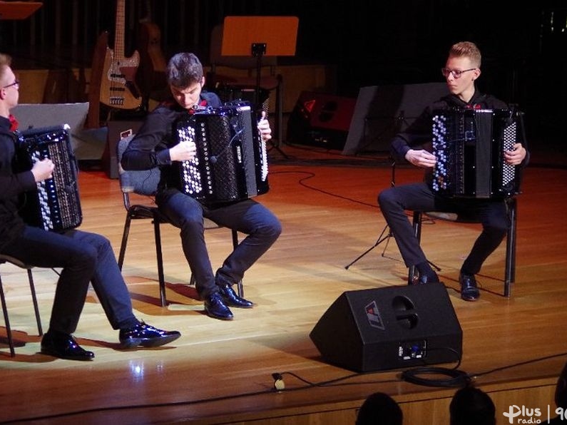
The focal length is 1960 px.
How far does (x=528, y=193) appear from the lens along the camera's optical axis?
1476cm

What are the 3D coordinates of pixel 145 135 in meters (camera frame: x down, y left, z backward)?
(-0.37, 0.66, -9.42)

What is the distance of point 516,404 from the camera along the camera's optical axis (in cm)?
767

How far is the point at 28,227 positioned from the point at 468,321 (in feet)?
7.64

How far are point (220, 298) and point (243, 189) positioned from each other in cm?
57

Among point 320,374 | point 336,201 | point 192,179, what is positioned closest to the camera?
point 320,374

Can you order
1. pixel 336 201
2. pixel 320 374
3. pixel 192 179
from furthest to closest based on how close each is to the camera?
pixel 336 201
pixel 192 179
pixel 320 374

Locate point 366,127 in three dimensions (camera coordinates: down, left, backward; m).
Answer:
(-0.74, -0.73, -17.14)

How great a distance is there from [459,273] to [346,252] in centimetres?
107

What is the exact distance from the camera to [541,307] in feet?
31.9

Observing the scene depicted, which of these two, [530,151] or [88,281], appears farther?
[530,151]

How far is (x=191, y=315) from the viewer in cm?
939

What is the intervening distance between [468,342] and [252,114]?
64.4 inches

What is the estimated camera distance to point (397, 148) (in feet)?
33.5

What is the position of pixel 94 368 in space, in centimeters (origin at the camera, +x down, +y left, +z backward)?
(64, 78, -806)

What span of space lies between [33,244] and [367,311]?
4.57ft

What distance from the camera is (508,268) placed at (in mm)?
9982

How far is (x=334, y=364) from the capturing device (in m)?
8.18

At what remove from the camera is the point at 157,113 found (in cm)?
947

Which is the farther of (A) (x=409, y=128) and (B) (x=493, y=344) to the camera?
(A) (x=409, y=128)

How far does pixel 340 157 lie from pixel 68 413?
1038cm

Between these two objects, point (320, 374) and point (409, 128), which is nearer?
point (320, 374)

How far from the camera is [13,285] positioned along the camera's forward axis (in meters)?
10.2
